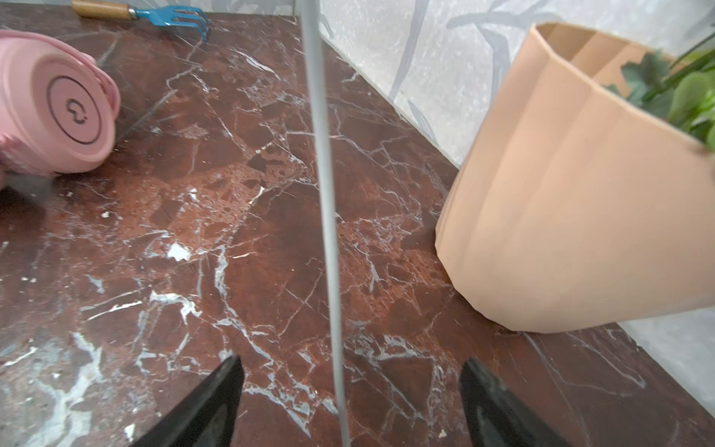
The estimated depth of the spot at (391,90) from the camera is 19.8 inches.
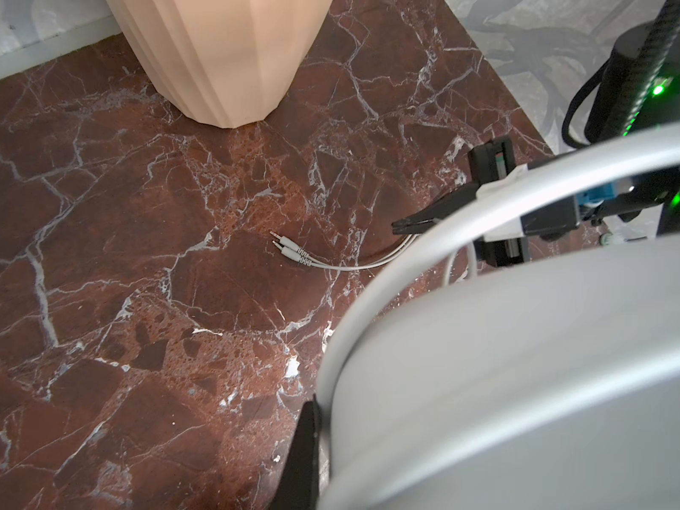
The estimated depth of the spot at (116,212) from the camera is 10.2 inches.
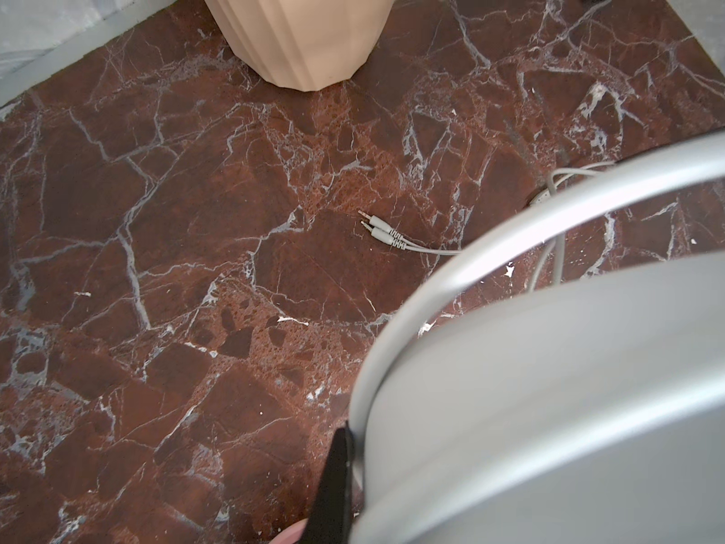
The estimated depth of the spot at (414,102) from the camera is 12.5 inches.
